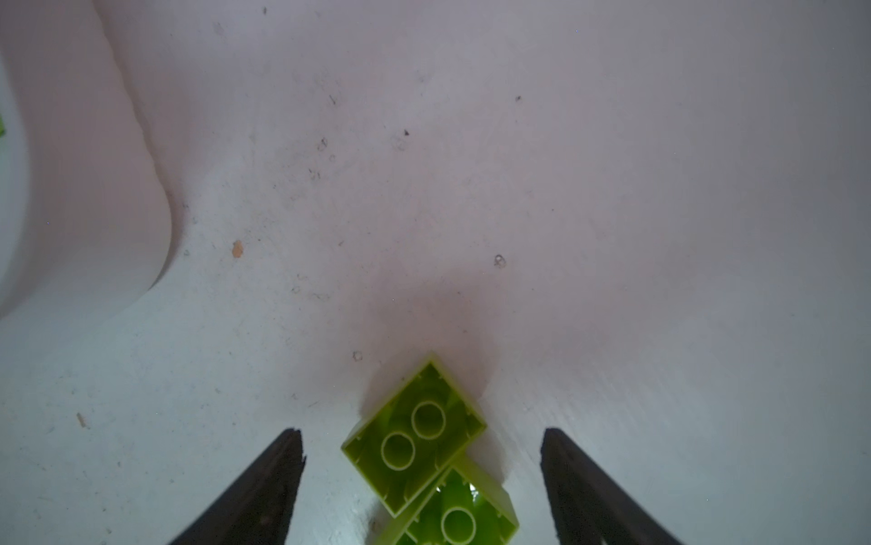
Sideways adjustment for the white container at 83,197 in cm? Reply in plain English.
Just about 11.1 cm to the left.
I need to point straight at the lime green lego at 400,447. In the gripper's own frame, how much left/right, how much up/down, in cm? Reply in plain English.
Move the gripper 0.6 cm to the left and 2.8 cm down.
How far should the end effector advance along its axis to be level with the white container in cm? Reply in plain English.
I'd say 4.1 cm.
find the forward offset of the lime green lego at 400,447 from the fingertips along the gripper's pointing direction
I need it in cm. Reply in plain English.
Something like 1.9 cm.
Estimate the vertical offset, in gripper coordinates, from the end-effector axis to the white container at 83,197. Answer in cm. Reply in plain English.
The up/down move of the end effector in its own frame that lines it up with the white container at 83,197 is 6.2 cm up.
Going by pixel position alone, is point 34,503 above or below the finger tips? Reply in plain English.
Point 34,503 appears below the finger tips in the picture.
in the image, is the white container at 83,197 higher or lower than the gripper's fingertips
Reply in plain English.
In the image, the white container at 83,197 appears higher than the gripper's fingertips.
